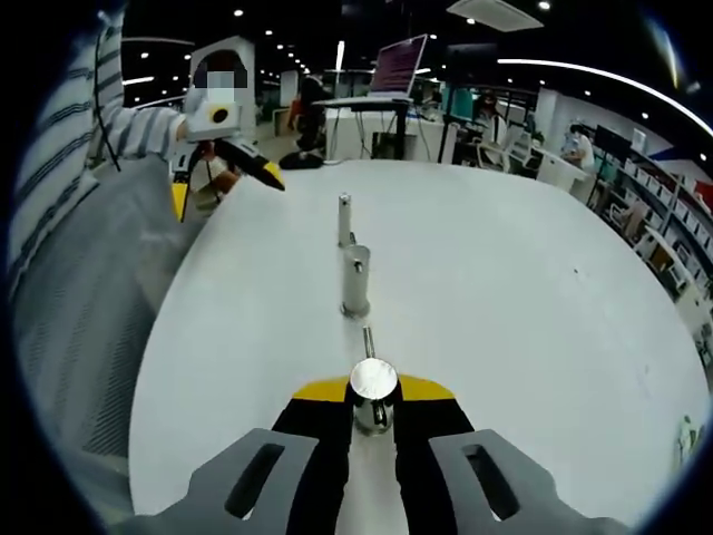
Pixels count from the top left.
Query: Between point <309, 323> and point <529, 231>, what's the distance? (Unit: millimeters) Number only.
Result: 408
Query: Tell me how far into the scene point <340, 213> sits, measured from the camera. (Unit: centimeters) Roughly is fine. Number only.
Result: 25
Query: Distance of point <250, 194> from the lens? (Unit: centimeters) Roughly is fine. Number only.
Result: 40
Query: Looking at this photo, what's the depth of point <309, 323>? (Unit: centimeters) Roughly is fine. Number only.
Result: 20
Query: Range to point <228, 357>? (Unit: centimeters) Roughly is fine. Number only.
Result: 16
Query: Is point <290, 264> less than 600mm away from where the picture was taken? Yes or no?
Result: Yes
